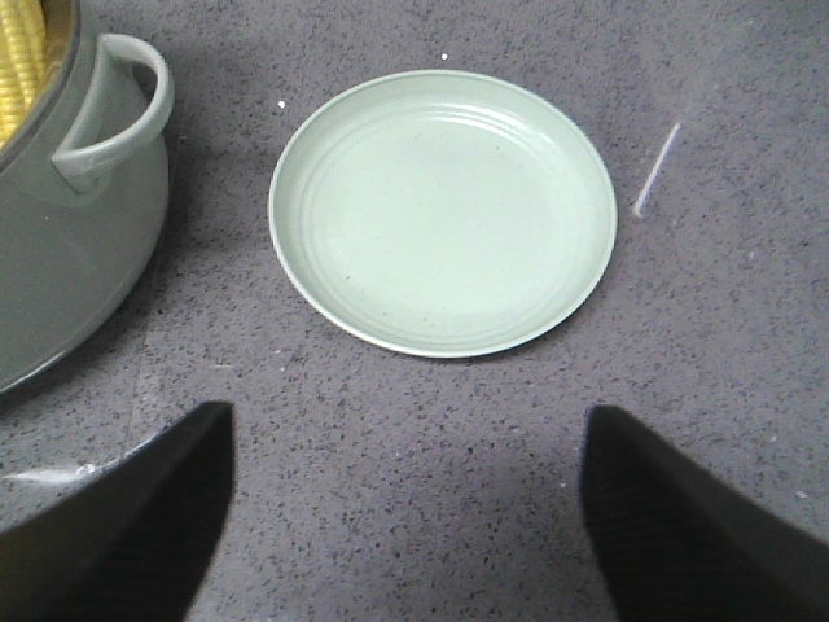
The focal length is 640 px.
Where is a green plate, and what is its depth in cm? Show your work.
Position in the image: (441, 213)
Opposite edges: (268, 214), (617, 214)
Span in the image = 617 - 268 = 349 px
Actual span ≈ 19.9 cm
Distance from the camera = focal length × actual span / span in the image = 640 × 19.9 / 349 = 36.5 cm
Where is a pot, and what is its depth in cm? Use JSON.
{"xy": [66, 245], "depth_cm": 28.9}
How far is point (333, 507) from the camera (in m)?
0.320
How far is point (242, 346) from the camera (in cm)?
35.9
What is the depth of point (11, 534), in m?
0.074
